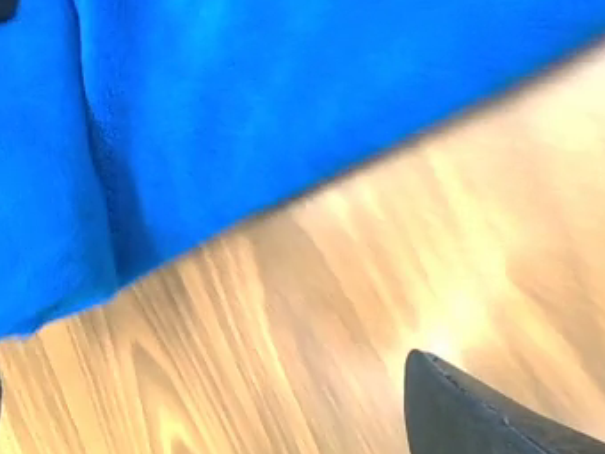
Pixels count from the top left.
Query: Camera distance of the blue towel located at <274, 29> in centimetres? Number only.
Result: 19.9
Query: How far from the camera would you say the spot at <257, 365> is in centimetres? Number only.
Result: 21.8
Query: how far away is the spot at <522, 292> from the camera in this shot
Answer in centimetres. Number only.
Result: 18.3
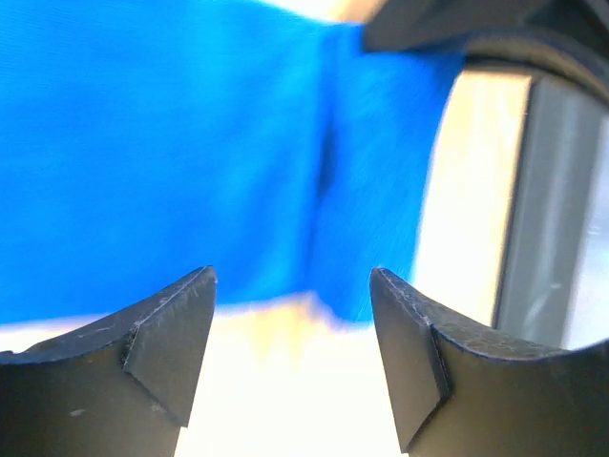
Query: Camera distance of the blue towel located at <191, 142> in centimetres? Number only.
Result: 17.2
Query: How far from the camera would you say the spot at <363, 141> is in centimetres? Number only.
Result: 17.1
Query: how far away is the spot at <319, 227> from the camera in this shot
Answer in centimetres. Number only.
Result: 19.6
